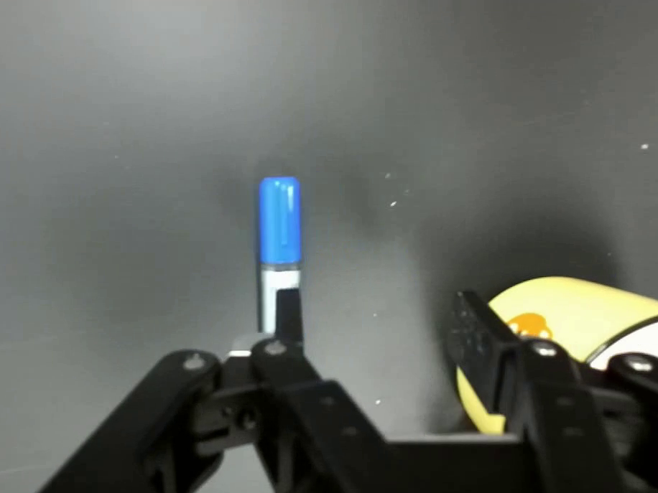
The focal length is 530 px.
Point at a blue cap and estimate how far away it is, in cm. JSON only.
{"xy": [279, 189], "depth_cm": 22.8}
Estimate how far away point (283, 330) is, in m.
0.136
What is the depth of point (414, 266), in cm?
25.3
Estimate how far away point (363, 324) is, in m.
0.256
